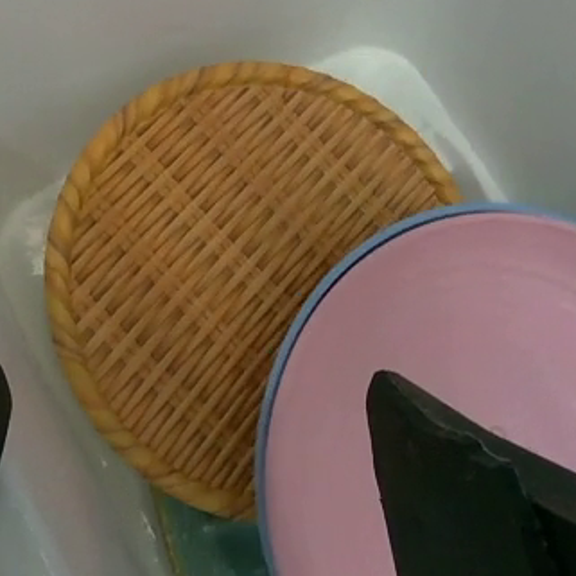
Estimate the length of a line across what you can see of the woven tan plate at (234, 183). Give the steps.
Real span ≈ 15.9 cm
Opposite edges: (102, 433), (331, 79)
Span in the image = √((331 - 102)² + (433 - 79)²) = 422 px
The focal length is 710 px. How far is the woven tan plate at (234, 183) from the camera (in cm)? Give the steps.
Distance from the camera = focal length × real span / span in the image = 710 × 15.9 / 422 = 26.8 cm
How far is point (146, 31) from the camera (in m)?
0.254
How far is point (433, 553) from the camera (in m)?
0.106
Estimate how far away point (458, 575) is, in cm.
9.5
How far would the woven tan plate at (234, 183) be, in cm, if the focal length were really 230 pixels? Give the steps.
Distance from the camera = focal length × real span / span in the image = 230 × 15.9 / 422 = 8.7 cm
